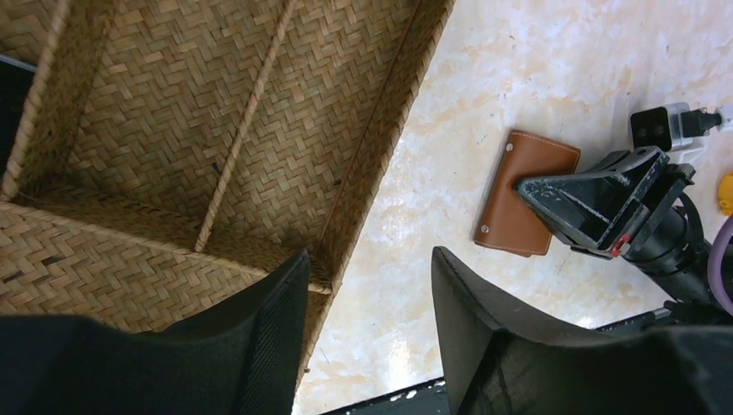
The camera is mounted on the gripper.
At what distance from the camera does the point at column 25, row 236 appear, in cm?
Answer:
22.1
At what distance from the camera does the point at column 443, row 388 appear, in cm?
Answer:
37.2
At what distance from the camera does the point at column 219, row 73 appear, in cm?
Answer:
23.5
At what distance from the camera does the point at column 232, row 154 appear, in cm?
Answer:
19.3
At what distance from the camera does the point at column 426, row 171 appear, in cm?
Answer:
30.5
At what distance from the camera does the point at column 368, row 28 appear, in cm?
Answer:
26.0
